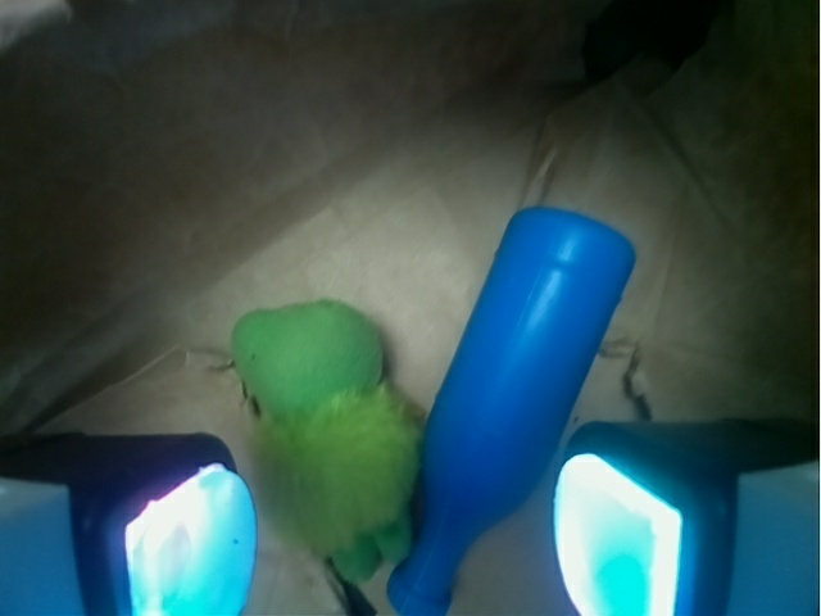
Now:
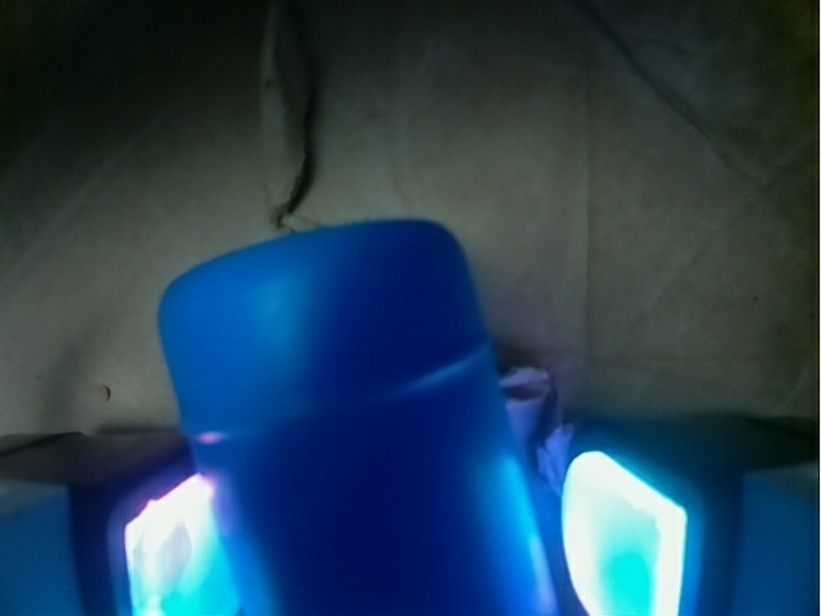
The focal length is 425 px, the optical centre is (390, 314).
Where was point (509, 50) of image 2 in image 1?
[647, 177]
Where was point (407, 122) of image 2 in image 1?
[586, 202]
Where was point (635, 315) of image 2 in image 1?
[682, 326]
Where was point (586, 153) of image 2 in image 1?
[674, 239]
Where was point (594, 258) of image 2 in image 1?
[667, 293]
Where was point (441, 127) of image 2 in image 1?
[604, 209]
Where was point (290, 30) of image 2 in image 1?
[534, 138]
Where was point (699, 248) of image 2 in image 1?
[722, 300]
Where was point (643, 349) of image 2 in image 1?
[682, 344]
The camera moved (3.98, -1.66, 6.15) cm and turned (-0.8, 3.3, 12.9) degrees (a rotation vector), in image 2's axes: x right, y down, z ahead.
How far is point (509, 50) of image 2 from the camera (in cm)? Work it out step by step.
Same point in image 1: (647, 177)
Lens distortion: too large to triangulate
Depth ≈ 6.4 cm
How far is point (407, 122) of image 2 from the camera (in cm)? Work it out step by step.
Same point in image 1: (586, 202)
Lens distortion: small
With the camera's turn undone = (586, 202) rotated by (0.8, -3.3, -12.9) degrees = (528, 161)
Disparity in x = 528 - 407 = 121 px
Pixels from centre = 528 - 390 = 138 px
Depth = (focal length × move right - pixels from centre × move ahead) / disparity = (425 × 3.98 - 138 × 6.15) / 121 = (1691.5 - 848.7) / 121 = 842.8 / 121 = 7.0 cm
